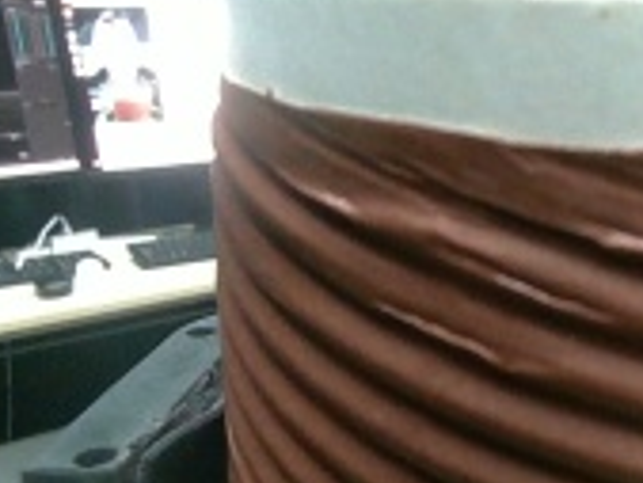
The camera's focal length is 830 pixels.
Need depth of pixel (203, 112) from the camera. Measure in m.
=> 1.854 m
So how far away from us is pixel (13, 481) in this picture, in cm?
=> 181.6 cm
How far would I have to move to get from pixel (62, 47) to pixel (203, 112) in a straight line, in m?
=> 0.278 m
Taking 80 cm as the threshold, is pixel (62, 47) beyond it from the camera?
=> yep
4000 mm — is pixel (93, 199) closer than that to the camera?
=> yep
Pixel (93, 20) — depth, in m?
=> 1.764 m
